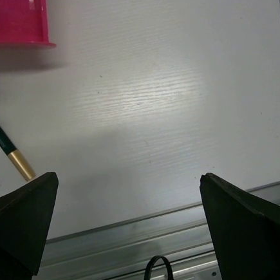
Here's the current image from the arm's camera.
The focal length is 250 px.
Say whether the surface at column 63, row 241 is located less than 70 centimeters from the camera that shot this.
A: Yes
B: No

A

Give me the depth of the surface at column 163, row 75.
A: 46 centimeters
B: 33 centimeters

B

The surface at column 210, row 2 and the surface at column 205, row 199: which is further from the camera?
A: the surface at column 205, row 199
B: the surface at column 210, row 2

B

